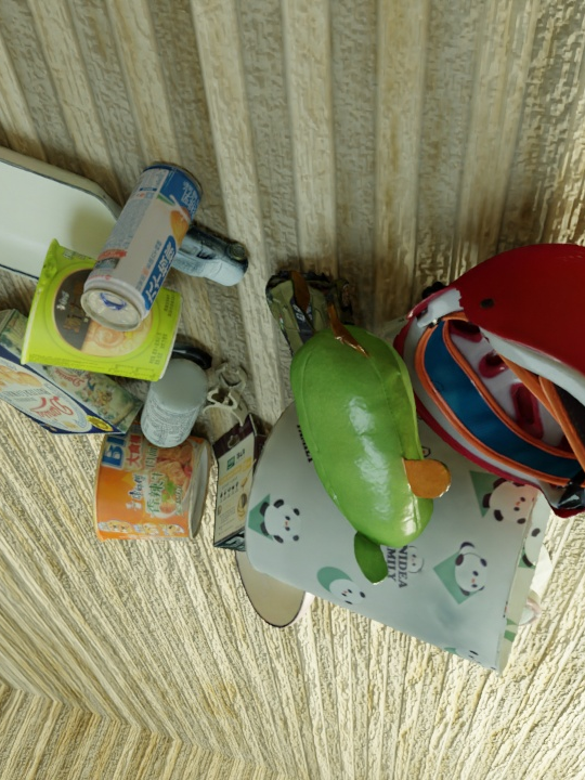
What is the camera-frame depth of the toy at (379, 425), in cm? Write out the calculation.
Edges: (327, 302), (422, 532)
True size across the view ≈ 19.6 cm
Size in the image = √((422 − 327)² + (532 − 302)²) = 249 px
Focal length ≈ 990 px
Distance = focal length × true size / size in the image = 990 × 19.6 / 249 = 77.9 cm
